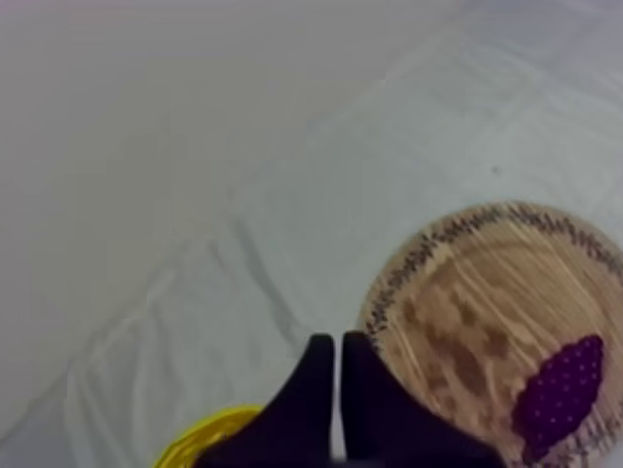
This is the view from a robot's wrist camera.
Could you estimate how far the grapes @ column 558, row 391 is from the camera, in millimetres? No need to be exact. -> 421 millimeters.
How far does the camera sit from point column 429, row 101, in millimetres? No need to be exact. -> 688 millimeters.
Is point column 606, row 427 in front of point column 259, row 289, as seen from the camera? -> Yep.
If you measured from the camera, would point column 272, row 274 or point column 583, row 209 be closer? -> Point column 583, row 209.
